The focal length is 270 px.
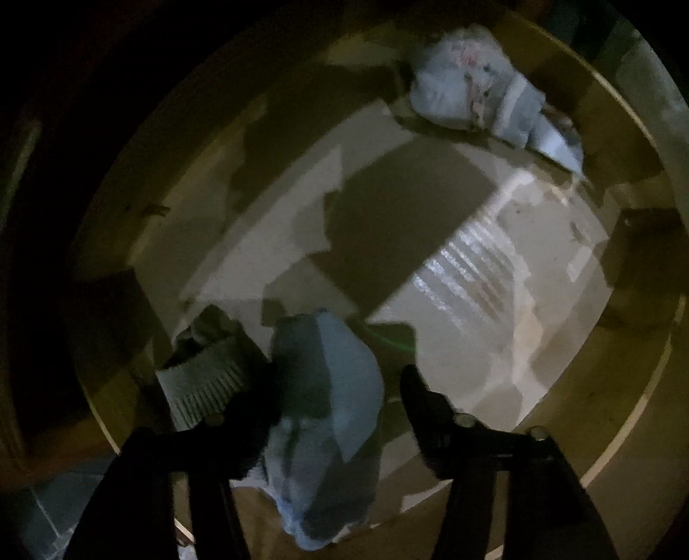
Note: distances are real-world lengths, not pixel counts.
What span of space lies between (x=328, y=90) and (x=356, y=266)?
96 mm

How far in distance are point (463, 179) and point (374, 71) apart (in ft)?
0.26

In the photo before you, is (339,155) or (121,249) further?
(121,249)

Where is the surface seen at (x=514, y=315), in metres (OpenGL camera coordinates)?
(0.071, -0.008, -0.092)

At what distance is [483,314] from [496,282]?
1.4 cm

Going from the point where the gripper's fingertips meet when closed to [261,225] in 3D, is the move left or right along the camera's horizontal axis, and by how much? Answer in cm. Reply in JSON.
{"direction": "left", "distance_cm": 3.4}

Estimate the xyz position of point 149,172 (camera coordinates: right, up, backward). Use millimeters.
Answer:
(-116, 75, -116)

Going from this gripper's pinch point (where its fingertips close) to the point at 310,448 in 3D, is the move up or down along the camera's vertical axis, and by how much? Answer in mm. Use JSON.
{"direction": "down", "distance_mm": 20}

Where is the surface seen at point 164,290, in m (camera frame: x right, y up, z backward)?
(-0.093, 0.003, -0.118)

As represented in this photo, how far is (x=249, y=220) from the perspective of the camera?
0.361 ft

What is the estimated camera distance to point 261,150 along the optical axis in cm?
11.2

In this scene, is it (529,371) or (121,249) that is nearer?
(529,371)

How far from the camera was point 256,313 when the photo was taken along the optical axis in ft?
0.36

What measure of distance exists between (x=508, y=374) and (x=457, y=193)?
0.259 ft

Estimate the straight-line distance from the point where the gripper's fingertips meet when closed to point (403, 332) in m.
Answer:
0.04

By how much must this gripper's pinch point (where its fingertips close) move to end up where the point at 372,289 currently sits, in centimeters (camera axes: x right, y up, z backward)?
(1.3, 3.7, 2.8)

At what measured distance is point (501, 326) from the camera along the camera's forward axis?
0.09 m

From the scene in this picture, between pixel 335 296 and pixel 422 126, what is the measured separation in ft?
0.29

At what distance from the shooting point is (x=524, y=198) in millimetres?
91

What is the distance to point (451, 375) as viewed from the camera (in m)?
0.10

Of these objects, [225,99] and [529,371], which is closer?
[529,371]

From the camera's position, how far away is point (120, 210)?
11.7 cm

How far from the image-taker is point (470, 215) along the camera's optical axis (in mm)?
95

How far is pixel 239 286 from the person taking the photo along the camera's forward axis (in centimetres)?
11.0

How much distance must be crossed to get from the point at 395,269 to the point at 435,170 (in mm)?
46
